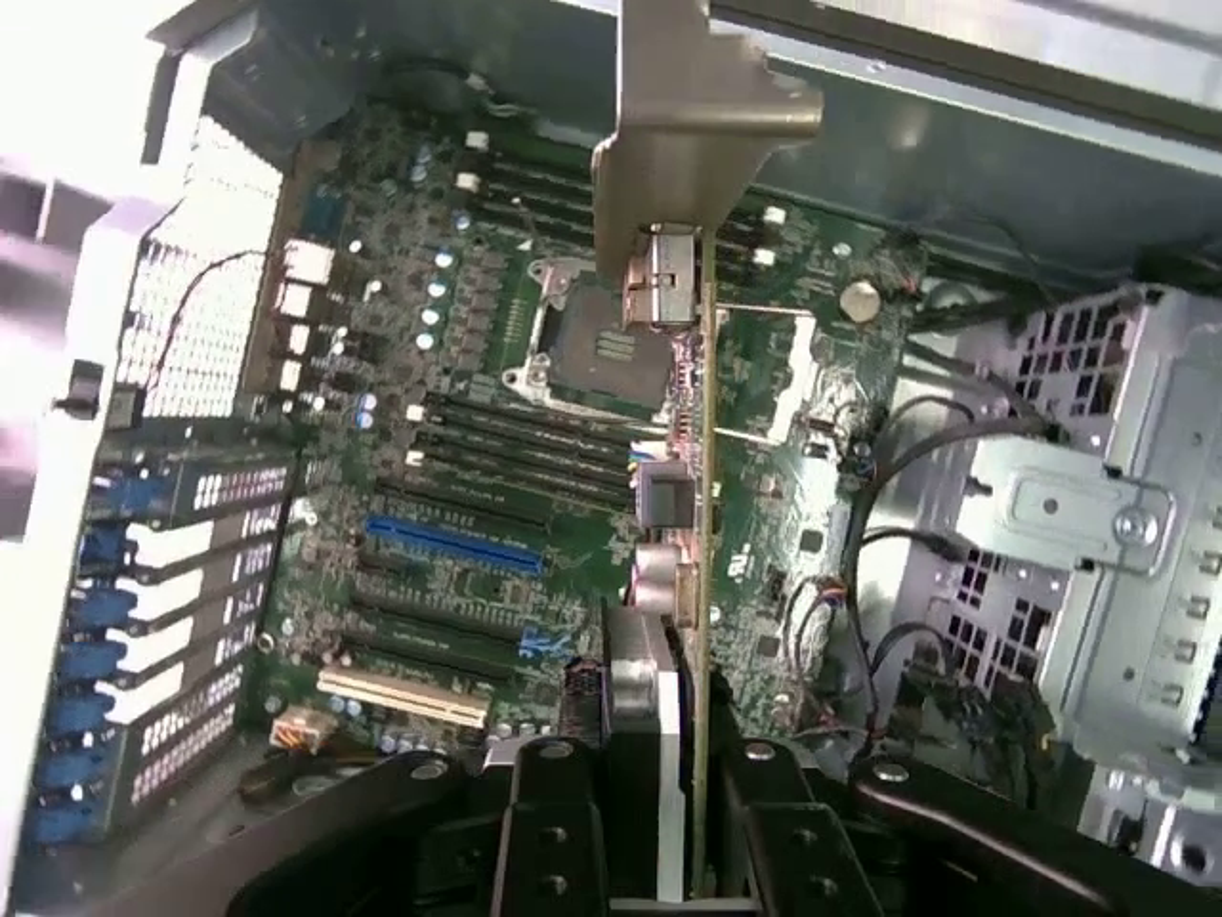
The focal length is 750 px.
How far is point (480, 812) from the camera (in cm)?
10.0
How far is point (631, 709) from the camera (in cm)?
11.8
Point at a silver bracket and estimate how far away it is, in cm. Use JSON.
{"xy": [1045, 505], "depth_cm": 30.4}
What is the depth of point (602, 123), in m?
0.341
